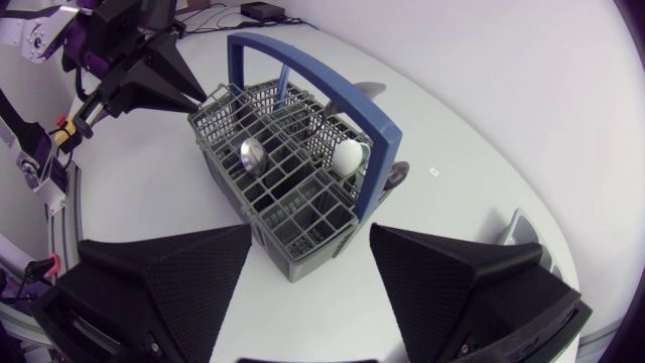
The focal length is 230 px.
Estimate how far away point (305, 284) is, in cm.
25.8
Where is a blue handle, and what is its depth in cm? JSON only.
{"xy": [333, 86], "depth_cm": 13.6}
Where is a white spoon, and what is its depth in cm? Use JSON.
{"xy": [348, 156], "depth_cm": 20.3}
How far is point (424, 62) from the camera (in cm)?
55.4
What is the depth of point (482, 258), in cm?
4.3
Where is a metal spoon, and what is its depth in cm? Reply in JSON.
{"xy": [252, 153], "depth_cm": 19.0}
